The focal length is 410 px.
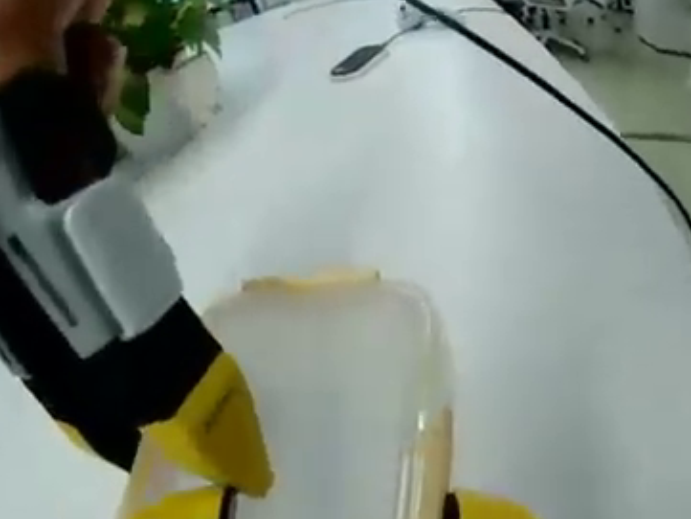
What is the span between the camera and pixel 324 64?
2.013 ft

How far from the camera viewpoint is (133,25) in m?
0.39

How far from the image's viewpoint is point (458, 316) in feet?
0.73

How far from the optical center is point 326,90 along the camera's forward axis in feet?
1.71

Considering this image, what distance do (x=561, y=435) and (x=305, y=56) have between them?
719mm

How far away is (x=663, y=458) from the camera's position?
132 millimetres

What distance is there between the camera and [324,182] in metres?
0.35

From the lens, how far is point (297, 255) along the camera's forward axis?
0.30 meters

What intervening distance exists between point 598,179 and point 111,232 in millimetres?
324

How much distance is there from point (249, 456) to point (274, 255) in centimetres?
21.5

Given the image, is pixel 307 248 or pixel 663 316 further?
pixel 307 248

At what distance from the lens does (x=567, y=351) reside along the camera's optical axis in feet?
0.62

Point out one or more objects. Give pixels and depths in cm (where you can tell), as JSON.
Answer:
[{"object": "potted plant", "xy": [161, 14], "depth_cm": 40.0}, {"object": "clear container", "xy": [328, 483]}, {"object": "black cable", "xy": [540, 83]}, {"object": "long white table", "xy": [500, 215], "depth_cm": 27.1}, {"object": "yellow latch", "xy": [431, 472]}]

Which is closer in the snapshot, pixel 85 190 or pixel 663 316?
pixel 85 190

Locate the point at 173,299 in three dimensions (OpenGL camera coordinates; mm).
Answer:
(-36, -8, -80)

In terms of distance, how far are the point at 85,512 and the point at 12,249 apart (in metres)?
0.23

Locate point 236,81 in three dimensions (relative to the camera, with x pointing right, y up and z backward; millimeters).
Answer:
(-206, 347, -707)

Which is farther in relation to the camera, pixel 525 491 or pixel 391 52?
pixel 391 52
